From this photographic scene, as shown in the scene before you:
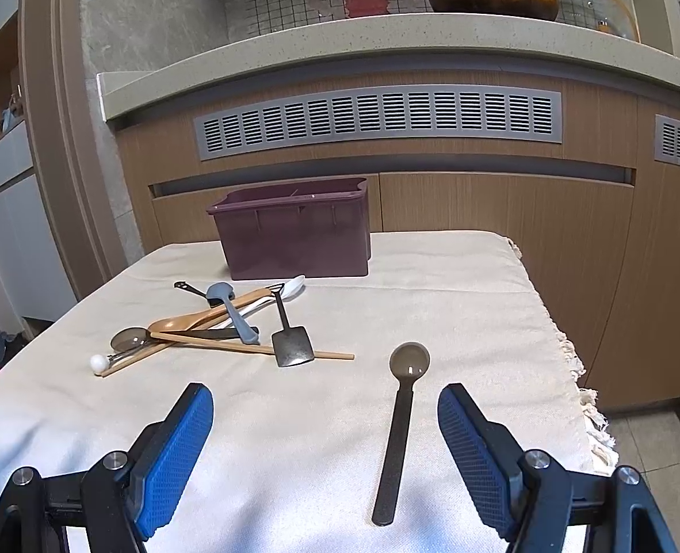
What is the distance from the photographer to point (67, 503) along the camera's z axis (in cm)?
5.2

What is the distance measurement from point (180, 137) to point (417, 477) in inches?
24.30

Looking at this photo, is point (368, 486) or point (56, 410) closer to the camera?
point (368, 486)

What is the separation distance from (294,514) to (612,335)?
0.675 m

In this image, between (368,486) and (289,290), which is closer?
(368,486)

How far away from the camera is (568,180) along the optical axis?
452mm

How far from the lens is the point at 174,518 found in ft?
0.520

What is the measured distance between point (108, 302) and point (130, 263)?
0.250 m

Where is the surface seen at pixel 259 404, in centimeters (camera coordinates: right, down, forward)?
(-6.0, 9.5, 24.9)

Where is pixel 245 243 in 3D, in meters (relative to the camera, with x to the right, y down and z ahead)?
(-0.115, -0.041, 0.423)

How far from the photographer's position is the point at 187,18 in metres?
0.723

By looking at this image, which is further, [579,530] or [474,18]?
[474,18]

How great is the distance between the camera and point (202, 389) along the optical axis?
10.5 cm

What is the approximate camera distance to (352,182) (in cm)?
43.8

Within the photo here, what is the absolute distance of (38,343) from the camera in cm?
33.3

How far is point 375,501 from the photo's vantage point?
0.555ft

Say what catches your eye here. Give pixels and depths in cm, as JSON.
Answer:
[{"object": "maroon utensil box", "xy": [295, 238], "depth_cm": 41.0}, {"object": "cloth-covered table", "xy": [304, 477], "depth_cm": 18.9}, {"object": "small metal spatula", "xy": [292, 344], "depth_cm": 30.2}]

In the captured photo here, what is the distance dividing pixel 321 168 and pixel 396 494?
477 millimetres
